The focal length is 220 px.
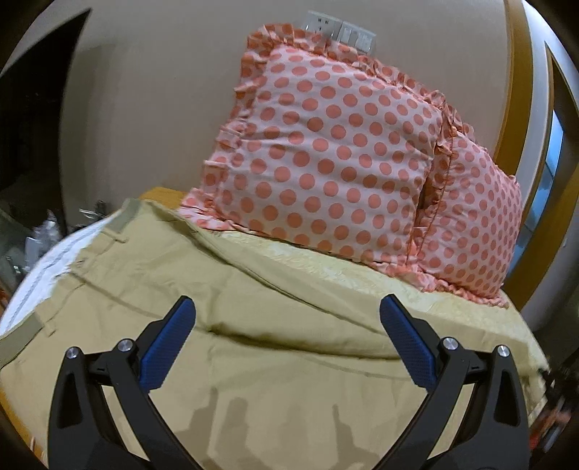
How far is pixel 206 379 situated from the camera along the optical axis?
0.546ft

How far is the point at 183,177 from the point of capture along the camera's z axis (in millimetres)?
500

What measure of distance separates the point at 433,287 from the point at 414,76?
51.9cm

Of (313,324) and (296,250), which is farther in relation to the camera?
(296,250)

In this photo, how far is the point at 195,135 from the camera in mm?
458

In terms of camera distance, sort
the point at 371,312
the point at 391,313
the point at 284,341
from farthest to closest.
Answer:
the point at 371,312
the point at 284,341
the point at 391,313

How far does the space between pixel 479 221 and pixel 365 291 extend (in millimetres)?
358

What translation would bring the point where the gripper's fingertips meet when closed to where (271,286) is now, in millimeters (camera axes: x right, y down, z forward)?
(-23, 34, 170)

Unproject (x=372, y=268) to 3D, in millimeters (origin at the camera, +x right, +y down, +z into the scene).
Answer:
(166, 63, 423)

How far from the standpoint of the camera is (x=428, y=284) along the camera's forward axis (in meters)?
0.417

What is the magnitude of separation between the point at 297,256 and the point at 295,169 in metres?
0.153

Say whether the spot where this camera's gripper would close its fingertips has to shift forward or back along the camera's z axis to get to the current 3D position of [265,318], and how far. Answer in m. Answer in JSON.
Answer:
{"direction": "forward", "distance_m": 0.098}

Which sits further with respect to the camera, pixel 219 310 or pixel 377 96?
pixel 377 96

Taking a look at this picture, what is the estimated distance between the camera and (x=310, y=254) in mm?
408

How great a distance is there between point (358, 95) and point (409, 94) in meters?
0.151

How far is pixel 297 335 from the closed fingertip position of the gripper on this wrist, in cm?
11.4

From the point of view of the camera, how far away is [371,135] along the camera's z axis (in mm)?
376

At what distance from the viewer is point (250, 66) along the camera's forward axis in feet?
1.237

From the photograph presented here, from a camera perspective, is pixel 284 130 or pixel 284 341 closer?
pixel 284 341

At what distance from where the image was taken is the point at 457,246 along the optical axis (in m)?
0.419

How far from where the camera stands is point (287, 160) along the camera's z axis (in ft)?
1.251

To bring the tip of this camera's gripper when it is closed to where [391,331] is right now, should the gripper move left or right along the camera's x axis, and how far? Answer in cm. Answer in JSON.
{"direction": "right", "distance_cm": 5.0}

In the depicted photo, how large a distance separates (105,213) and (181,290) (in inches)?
22.45

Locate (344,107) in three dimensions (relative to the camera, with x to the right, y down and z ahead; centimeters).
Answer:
(10.4, -24.4, 36.0)

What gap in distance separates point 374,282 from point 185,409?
1.172 ft

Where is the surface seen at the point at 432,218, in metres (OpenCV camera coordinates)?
(0.355, -0.045, 0.471)

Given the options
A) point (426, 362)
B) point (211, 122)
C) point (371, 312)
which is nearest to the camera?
point (426, 362)
